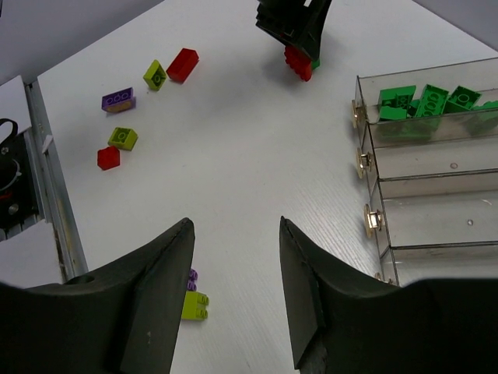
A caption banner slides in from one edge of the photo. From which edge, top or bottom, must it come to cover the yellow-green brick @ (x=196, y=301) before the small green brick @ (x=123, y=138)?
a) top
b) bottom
b
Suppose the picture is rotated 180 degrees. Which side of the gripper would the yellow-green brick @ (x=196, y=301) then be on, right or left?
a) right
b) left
a
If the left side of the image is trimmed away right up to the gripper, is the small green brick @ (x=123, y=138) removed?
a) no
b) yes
b
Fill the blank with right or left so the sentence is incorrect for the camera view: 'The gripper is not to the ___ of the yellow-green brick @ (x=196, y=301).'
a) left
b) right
b
